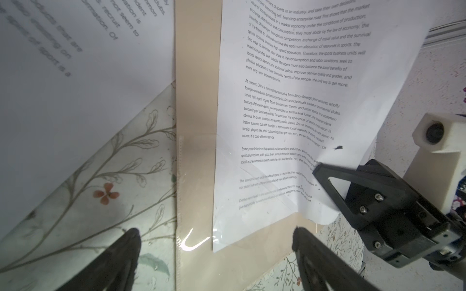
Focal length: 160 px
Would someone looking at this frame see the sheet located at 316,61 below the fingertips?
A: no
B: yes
A
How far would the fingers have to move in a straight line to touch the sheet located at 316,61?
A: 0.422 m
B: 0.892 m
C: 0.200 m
C
